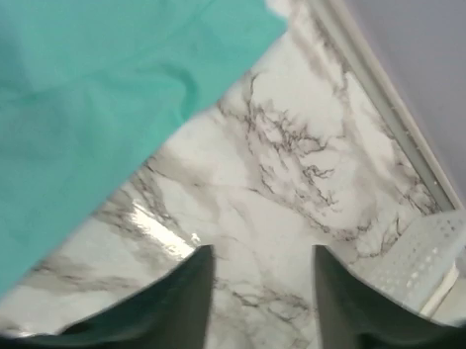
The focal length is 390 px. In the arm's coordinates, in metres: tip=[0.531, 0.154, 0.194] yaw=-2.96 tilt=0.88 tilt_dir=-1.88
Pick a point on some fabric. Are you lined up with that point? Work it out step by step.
Fabric: at (88, 60)
Where the gripper would land if lowered straight down: (157, 206)
Error right in the picture: about -0.044 m
Error up in the picture: about 0.106 m
Picture right, in the arm's axes = (cos(yaw), sin(yaw)) = (cos(-2.96), sin(-2.96)) = (-0.984, -0.181)
Picture up, in the arm's axes = (-sin(yaw), cos(yaw)) = (0.181, -0.984)
Move = error right * picture right + error up * picture up = -0.044 * (-0.984, -0.181) + 0.106 * (0.181, -0.984) = (0.062, -0.096) m
New position = tip + move = (0.531, 0.154) + (0.062, -0.096) = (0.593, 0.058) m
Length of the move = sqrt(0.062^2 + (-0.096)^2) = 0.114 m
Lined up (within 0.02 m)? 0.114 >= 0.02, so no
